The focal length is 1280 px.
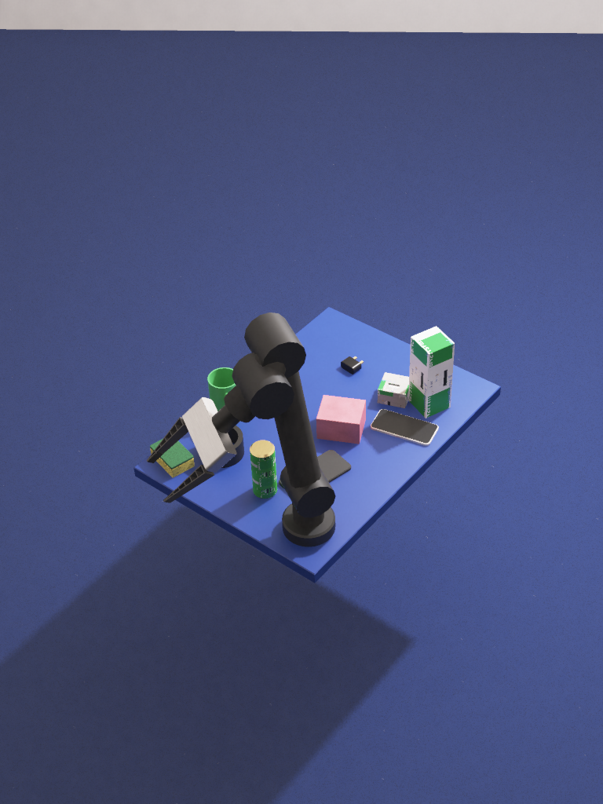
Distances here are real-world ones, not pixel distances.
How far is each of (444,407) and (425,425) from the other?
72 mm

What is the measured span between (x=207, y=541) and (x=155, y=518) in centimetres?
17.8

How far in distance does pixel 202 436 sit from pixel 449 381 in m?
0.757

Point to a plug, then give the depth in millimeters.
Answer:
(351,364), 3064 millimeters

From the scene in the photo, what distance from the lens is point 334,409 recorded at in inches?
113.80

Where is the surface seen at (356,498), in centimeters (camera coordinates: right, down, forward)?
(12.0, 20.8, 277.3)

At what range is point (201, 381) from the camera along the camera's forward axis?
406.2 centimetres

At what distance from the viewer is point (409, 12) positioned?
569.9cm

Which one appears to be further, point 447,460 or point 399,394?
point 447,460

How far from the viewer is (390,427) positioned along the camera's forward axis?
292.0cm

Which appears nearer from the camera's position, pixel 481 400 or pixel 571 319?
pixel 481 400

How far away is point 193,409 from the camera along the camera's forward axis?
2404 mm

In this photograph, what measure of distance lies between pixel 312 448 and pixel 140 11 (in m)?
3.832

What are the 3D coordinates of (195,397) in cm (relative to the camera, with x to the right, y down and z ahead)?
(-33.3, -1.4, 400.6)

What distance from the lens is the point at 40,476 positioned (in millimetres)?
3771

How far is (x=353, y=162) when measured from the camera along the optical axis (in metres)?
4.979

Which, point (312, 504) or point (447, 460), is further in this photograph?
point (447, 460)

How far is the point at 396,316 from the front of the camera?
4.273 m
